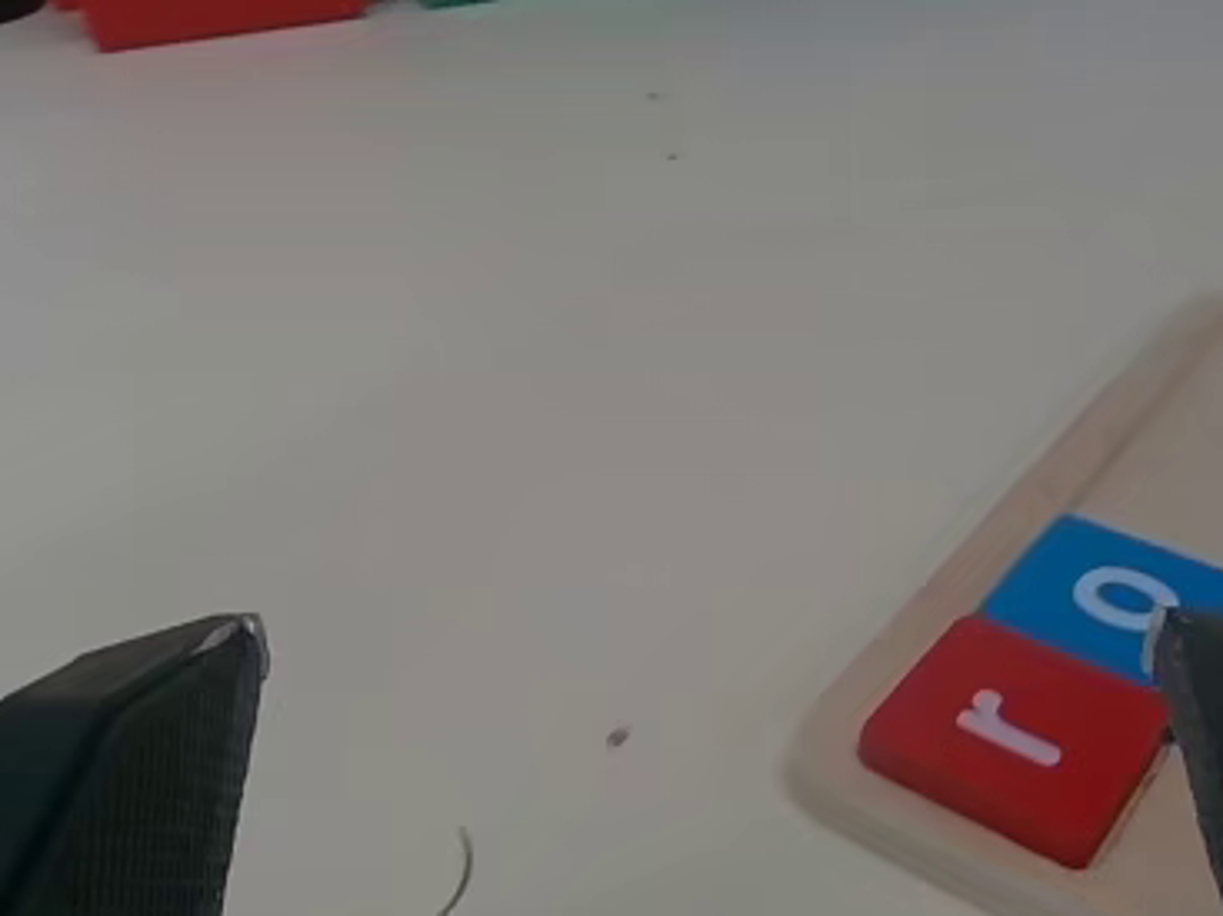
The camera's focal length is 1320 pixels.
**Question:** Check whether the width of the red tile at <1018, 734> is under 20 mm. Reply YES or NO.
**Answer:** NO

**Question:** What depth does the camera see the red tile at <1018, 734> at?
**Answer:** The distance from the camera to the red tile at <1018, 734> comes out to 165 mm.

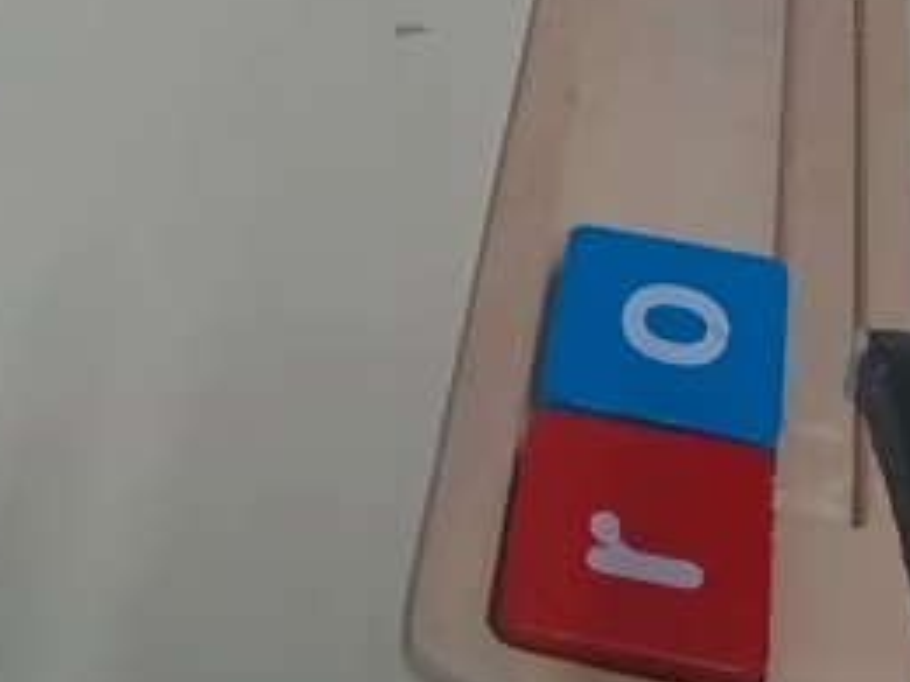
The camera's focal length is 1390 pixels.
**Question:** Check whether the width of the blue tile at <670, 330> is under 20 mm. Reply YES or NO.
**Answer:** NO

**Question:** What depth does the camera see the red tile at <638, 550> at?
**Answer:** The distance from the camera to the red tile at <638, 550> comes out to 165 mm.

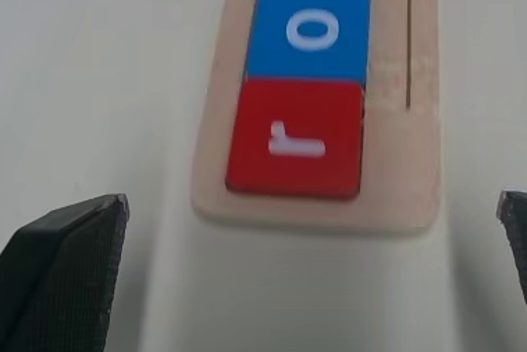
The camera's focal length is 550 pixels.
**Question:** What depth does the camera see the blue tile at <309, 31> at?
**Answer:** The distance from the camera to the blue tile at <309, 31> comes out to 148 mm.

